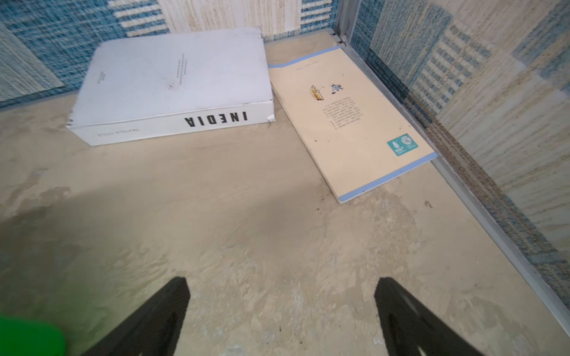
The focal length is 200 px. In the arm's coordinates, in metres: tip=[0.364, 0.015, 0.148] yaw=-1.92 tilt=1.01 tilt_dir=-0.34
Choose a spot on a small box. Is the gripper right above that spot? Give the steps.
Small box: pixel (175, 83)
Where the gripper would land: (284, 300)
Offset right in the image ≈ -0.163 m
Offset up in the image ≈ 0.259 m
Image right, in the arm's axes = (cos(yaw), sin(yaw)) = (cos(-1.92), sin(-1.92)) = (-0.342, -0.940)
Image up, in the arm's axes = (-sin(yaw), cos(yaw)) = (0.940, -0.342)
Move = offset right * image right + offset up * image up = -0.163 * (-0.342, -0.940) + 0.259 * (0.940, -0.342) = (0.299, 0.065) m
Goal = tip + move = (0.364, 0.015) + (0.299, 0.065) = (0.663, 0.080) m
Distance to move = sqrt(0.299^2 + 0.065^2) = 0.306 m
Lined up (within 0.02 m)? 0.306 >= 0.02, so no
